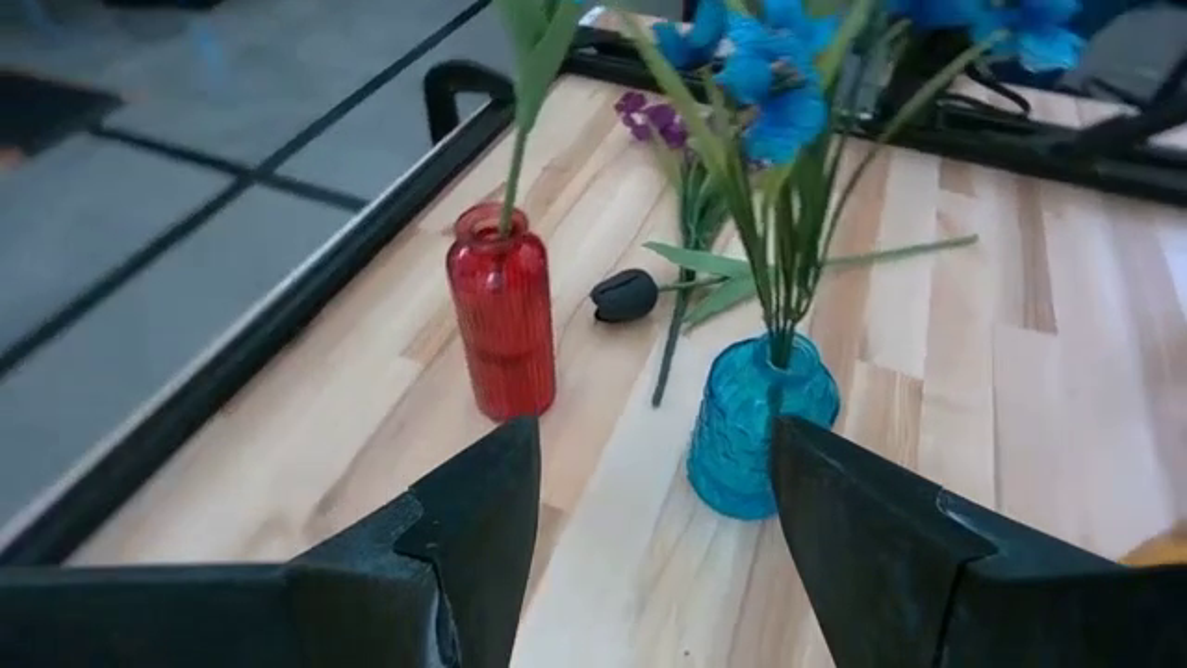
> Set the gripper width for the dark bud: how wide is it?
4.5 centimeters
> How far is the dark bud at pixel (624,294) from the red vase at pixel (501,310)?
12.8 centimeters
